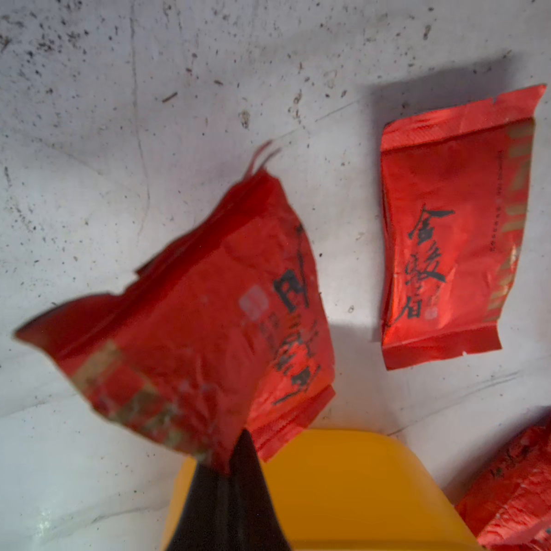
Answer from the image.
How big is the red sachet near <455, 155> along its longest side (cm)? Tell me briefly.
The estimate for the length of the red sachet near <455, 155> is 10.5 cm.
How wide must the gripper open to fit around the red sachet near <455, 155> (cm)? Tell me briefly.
Side to side, the width of the red sachet near <455, 155> is about 5.4 cm.
